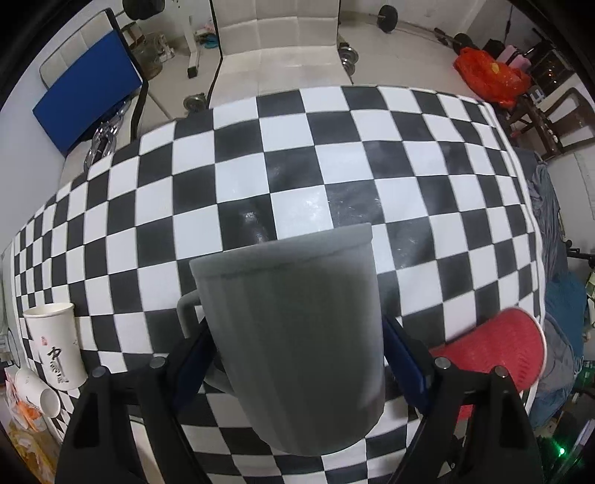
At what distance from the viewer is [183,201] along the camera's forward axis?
223mm

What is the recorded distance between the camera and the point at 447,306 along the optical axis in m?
0.201

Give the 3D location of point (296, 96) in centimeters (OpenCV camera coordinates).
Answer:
(-0.1, -19.5, 24.0)

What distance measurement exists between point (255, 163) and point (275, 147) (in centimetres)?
2.8

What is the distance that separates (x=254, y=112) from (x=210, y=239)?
0.160m

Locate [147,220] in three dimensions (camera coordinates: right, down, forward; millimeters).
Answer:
(-170, -37, 221)

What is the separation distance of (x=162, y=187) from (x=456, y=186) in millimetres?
352

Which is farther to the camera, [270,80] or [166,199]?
[270,80]

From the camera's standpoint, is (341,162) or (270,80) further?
(270,80)

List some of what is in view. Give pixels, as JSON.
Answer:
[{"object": "grey ribbed mug", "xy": [298, 335]}, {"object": "tipped white cup", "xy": [41, 395]}]

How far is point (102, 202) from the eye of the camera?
227mm

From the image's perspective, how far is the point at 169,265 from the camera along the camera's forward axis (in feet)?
0.705

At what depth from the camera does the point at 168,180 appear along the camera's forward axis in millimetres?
227

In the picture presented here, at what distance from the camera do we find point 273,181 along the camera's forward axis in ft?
0.737

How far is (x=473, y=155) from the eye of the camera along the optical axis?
0.233 m

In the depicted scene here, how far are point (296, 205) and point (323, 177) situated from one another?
4.2cm

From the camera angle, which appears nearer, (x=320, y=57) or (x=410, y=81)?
(x=320, y=57)

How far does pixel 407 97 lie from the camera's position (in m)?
0.243
